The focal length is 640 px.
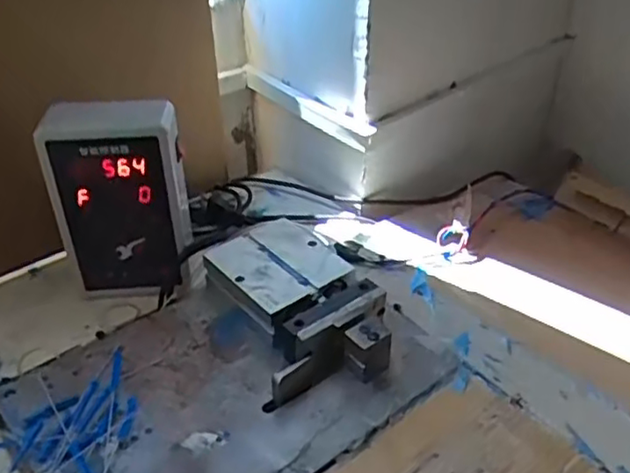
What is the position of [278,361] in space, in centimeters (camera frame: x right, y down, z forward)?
(-3.2, 10.8, 55.8)

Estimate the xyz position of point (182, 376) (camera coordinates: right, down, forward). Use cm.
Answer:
(-10.8, 11.5, 53.5)

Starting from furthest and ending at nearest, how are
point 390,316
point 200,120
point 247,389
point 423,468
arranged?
1. point 200,120
2. point 390,316
3. point 247,389
4. point 423,468

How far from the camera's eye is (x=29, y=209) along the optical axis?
68.5cm

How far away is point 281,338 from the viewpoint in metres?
0.549

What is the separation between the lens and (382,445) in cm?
48.0

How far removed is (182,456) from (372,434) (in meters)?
0.141

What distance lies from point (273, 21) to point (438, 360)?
17.37 inches

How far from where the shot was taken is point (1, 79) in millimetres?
621

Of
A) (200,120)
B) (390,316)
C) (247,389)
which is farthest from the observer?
(200,120)

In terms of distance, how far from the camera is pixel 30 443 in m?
0.486

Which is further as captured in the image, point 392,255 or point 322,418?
point 392,255

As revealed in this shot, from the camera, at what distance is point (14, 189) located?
67.4 centimetres

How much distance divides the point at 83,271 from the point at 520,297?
0.436m

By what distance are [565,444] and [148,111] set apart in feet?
1.433

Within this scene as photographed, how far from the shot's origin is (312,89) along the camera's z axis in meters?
0.787

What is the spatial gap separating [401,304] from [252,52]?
0.396 meters

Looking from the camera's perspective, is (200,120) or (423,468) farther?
(200,120)

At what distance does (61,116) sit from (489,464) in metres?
0.451

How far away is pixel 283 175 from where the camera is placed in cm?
85.0

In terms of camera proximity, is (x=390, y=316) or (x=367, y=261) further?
(x=367, y=261)

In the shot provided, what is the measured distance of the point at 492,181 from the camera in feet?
2.598

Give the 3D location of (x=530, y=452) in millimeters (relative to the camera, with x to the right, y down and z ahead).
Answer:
(163, 163, 478)
